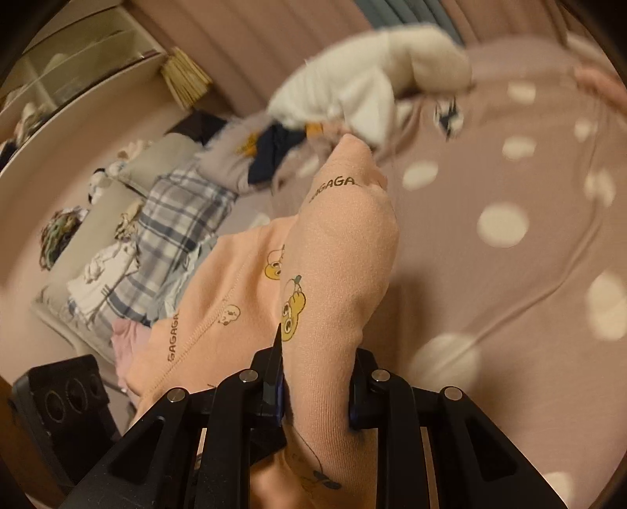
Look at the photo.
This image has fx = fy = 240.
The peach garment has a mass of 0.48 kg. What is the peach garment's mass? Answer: The peach garment's mass is 0.48 kg.
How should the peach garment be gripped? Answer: Gently, without snagging the fabric.
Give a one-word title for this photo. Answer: Laundry
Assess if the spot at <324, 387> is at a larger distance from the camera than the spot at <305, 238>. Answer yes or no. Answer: no
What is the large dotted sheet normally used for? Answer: Bedding
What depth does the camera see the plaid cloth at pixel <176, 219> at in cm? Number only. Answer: 67.4
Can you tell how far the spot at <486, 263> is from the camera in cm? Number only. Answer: 20.3
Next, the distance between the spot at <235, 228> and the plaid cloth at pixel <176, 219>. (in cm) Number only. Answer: 21.7
